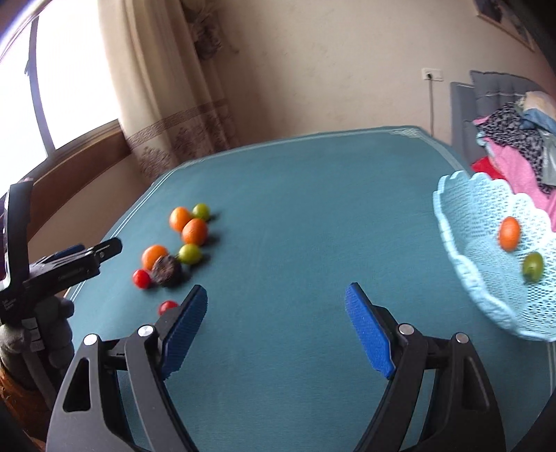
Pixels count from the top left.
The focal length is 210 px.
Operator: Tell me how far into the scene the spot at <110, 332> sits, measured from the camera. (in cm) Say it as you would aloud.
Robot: nineteen centimetres
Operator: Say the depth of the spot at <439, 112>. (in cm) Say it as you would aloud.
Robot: one hundred seven centimetres
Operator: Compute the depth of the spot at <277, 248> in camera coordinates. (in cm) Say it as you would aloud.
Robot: twenty-five centimetres
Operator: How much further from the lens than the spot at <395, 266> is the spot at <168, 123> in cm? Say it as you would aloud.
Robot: fifty-five centimetres
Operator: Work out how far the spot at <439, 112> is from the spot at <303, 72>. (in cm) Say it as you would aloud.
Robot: one hundred seven centimetres
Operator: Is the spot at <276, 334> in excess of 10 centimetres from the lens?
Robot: yes
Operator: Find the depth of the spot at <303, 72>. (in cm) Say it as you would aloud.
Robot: one hundred fourteen centimetres
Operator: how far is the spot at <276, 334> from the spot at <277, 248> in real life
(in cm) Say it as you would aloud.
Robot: eleven centimetres
